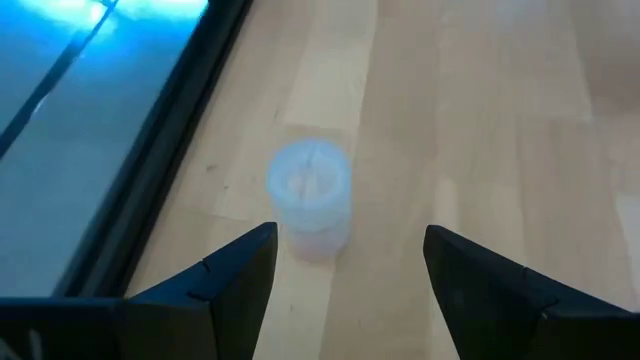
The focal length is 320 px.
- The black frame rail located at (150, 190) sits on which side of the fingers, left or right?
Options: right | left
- left
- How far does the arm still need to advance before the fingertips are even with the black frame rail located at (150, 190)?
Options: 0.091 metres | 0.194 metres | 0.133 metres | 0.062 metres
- 0.062 metres
